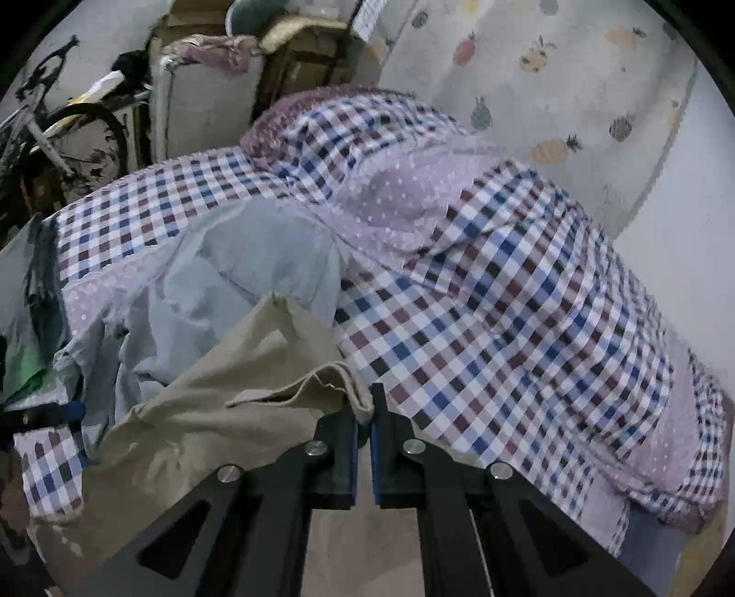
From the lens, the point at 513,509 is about 5.1 centimeters away.
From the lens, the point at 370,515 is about 27.7 centimeters away.
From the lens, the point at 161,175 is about 47.7 centimeters away.
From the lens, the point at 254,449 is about 24.8 centimeters away.
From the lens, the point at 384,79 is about 83.9 centimeters away.
